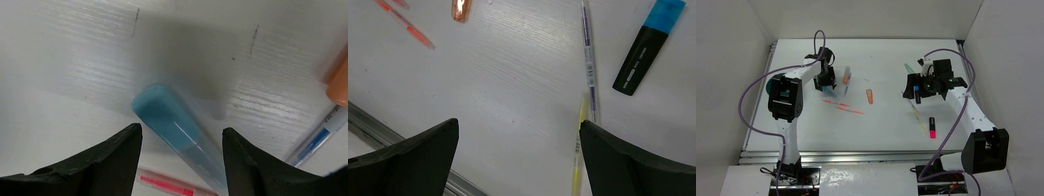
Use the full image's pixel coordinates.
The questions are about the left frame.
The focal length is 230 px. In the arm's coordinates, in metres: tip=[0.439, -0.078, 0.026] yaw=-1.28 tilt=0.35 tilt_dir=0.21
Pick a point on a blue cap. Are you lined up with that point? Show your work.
Blue cap: at (164, 111)
Spot straight below the gripper: (180, 129)
Gap right in the image ≈ -0.009 m
Gap up in the image ≈ 0.017 m
Image right, in the arm's axes = (cos(yaw), sin(yaw)) = (cos(-1.28), sin(-1.28)) = (0.287, -0.958)
Image up, in the arm's axes = (-sin(yaw), cos(yaw)) = (0.958, 0.287)
Move = gap right * image right + gap up * image up = -0.009 * (0.287, -0.958) + 0.017 * (0.958, 0.287) = (0.014, 0.014) m
New position = tip + move = (0.439, -0.078) + (0.014, 0.014) = (0.453, -0.064) m
Distance to move = sqrt(0.014^2 + 0.014^2) = 0.01980 m
Lined up (within 0.02 m)? 0.01980 < 0.02, so yes
